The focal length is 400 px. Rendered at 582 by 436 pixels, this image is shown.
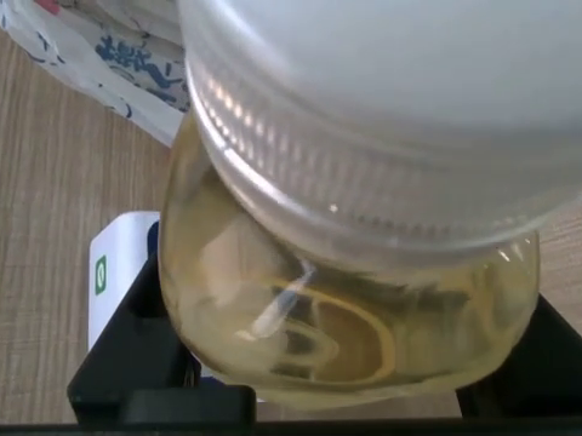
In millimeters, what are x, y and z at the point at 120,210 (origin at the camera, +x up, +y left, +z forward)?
(5, 104, 238)

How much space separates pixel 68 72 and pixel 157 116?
0.060 m

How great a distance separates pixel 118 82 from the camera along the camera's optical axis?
21.5 cm

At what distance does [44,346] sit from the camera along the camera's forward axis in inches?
7.50

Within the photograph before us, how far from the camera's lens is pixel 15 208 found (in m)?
0.204

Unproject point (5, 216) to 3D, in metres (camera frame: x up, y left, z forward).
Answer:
(0.001, 0.149, 0.200)

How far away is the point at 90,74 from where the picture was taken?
0.206 meters

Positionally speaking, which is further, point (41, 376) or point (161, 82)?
point (161, 82)

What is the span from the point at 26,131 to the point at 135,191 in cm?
6.9

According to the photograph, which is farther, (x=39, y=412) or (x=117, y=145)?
(x=117, y=145)

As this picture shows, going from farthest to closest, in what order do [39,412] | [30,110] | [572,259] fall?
1. [572,259]
2. [30,110]
3. [39,412]

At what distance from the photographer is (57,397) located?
0.612 ft

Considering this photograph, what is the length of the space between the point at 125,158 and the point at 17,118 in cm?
6.2

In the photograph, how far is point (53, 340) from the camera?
19.4 cm

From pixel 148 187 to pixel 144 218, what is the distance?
0.250 feet

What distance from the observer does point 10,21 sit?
0.661 ft

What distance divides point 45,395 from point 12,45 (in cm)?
20.3

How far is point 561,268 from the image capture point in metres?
0.278

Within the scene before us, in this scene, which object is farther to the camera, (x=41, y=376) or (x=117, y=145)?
(x=117, y=145)

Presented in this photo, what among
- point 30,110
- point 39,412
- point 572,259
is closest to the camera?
point 39,412

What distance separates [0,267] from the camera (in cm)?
19.1

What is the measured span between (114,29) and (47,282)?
186mm

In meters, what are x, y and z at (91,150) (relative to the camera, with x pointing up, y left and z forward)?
(0.042, 0.124, 0.240)
